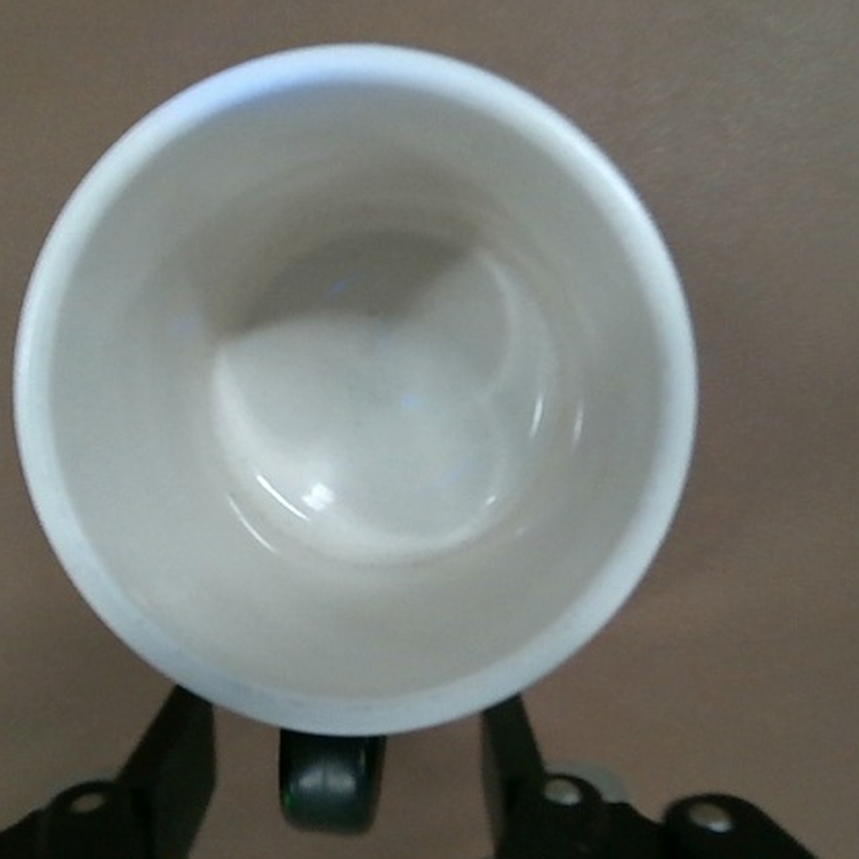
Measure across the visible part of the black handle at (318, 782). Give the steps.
Real size ≈ 1.8 cm
Opposite edges: (278, 780), (379, 787)
Size in the image = sqrt((379 - 278)^2 + (787 - 780)^2) = 101 px
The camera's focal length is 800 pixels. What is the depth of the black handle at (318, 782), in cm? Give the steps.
Distance from the camera = focal length * real size / size in the image = 800 * 1.8 / 101 = 14.3 cm
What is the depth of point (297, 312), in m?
0.191
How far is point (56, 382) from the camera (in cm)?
11.5
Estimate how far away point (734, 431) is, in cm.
19.4
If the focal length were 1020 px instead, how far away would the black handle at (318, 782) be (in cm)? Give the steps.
Distance from the camera = focal length * real size / size in the image = 1020 * 1.8 / 101 = 18.2 cm
